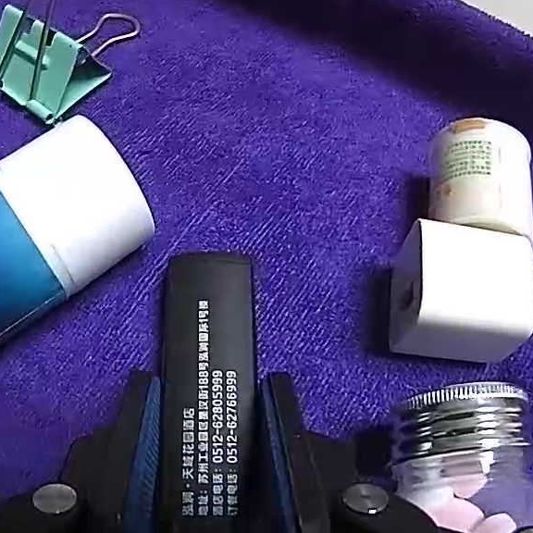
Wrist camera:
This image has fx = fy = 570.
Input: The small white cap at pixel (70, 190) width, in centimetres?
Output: About 2.5 centimetres.
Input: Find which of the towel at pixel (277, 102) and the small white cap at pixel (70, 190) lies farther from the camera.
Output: The towel.
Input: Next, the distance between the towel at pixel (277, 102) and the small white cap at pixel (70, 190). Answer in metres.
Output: About 0.082 metres.
